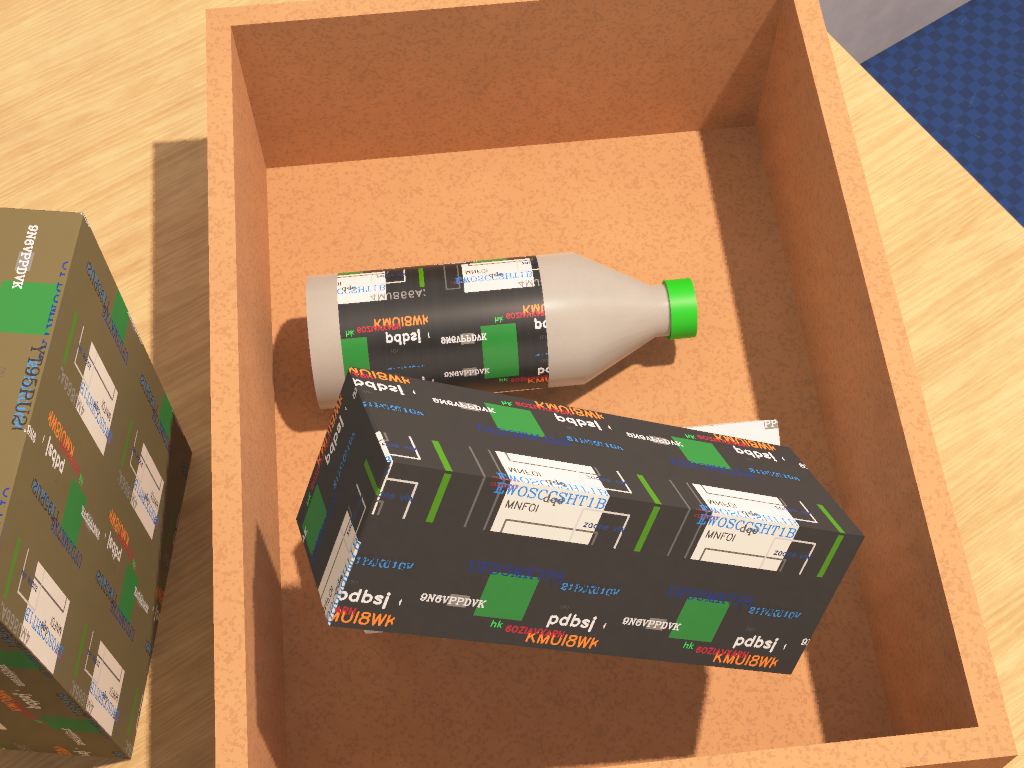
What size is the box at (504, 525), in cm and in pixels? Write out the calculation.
True span: about 20.7 cm
Opposite edges: (306, 489), (837, 587)
Span in the image = sqrt((837 - 306)^2 + (587 - 489)^2) = 540 px
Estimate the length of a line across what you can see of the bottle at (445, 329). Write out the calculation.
True span: about 19.0 cm
Opposite edges: (309, 343), (696, 306)
Span in the image = sqrt((696 - 309)^2 + (343 - 306)^2) = 389 px
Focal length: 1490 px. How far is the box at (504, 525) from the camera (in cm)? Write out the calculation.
Distance from the camera = focal length * true span / span in the image = 1490 * 20.7 / 540 = 57.1 cm
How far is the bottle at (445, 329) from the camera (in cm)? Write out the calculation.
Distance from the camera = focal length * true span / span in the image = 1490 * 19.0 / 389 = 72.8 cm
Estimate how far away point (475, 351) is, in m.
0.712
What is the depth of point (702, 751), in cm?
67.7
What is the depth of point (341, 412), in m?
0.537
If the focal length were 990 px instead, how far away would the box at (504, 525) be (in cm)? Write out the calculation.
Distance from the camera = focal length * true span / span in the image = 990 * 20.7 / 540 = 38.0 cm
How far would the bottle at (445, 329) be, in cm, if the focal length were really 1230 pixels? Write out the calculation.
Distance from the camera = focal length * true span / span in the image = 1230 * 19.0 / 389 = 60.1 cm
